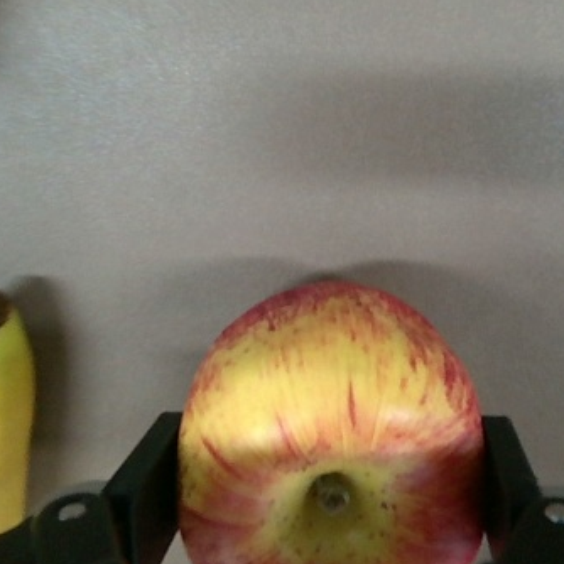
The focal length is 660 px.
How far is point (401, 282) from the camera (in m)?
0.19
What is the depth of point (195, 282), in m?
0.19
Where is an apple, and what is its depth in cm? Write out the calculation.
Pixel: (331, 431)
Opposite edges: (179, 447), (483, 447)
Size in pixels = 483 − 179 = 304 px
Actual size ≈ 6.1 cm
Depth = focal length × actual size ÷ size in pixels = 660 × 6.1 ÷ 304 = 13.2 cm
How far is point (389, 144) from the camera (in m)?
0.19
